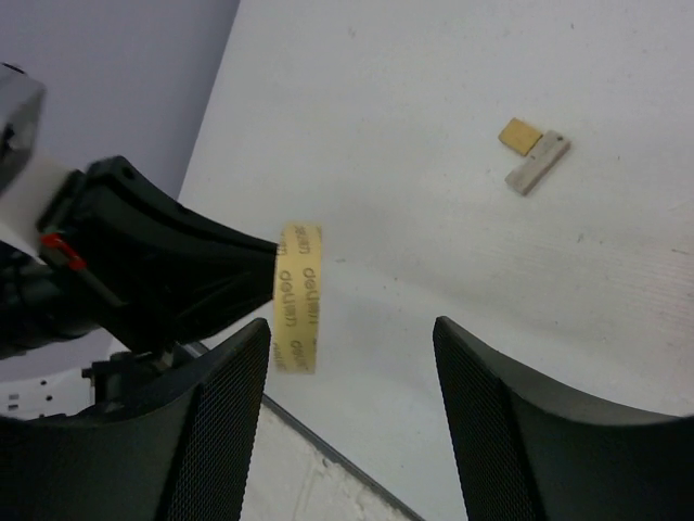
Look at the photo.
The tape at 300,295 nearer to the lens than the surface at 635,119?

yes

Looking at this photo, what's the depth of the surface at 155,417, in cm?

Roughly 6.7 centimetres.

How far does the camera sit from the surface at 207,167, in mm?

It's 695 millimetres away.

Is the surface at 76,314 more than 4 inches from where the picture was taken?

yes

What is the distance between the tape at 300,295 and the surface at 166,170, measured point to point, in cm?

My estimate is 69.1 centimetres.

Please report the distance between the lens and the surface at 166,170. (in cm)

Around 75.6 centimetres.

